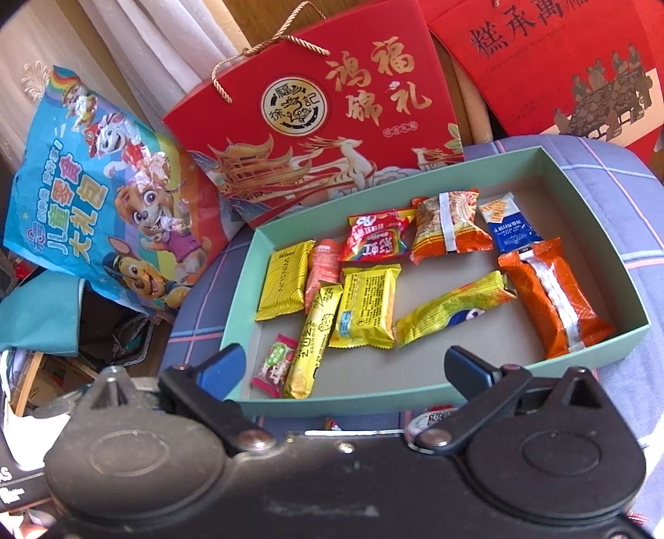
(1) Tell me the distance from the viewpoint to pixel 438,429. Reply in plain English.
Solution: That's 6 cm.
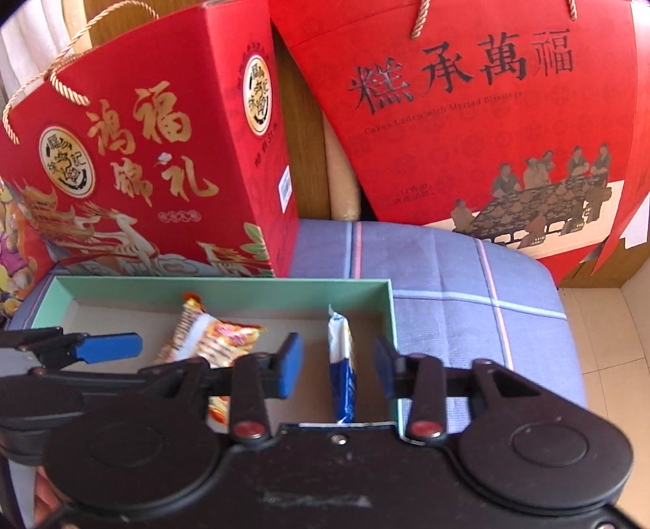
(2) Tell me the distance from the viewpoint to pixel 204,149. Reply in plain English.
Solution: That's 16 cm.
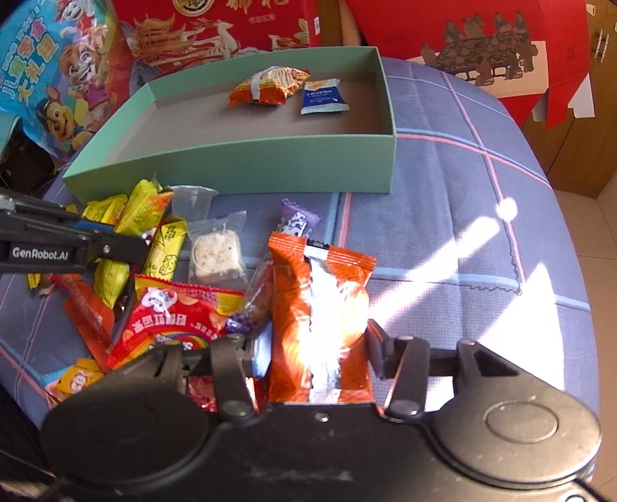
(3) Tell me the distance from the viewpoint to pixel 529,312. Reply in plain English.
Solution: That's 17 cm.
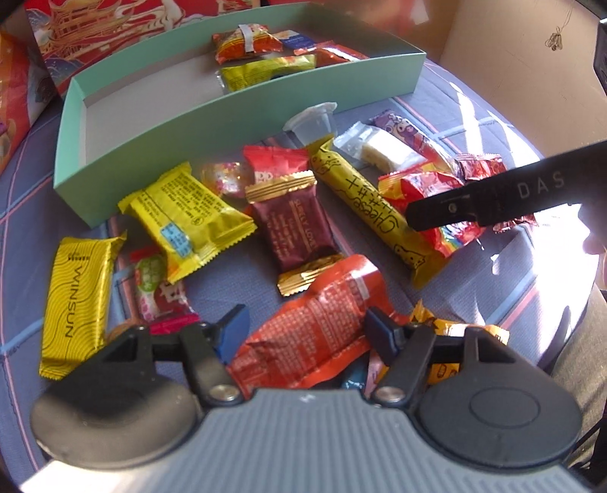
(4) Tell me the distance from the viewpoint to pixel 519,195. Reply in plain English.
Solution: That's 9 cm.
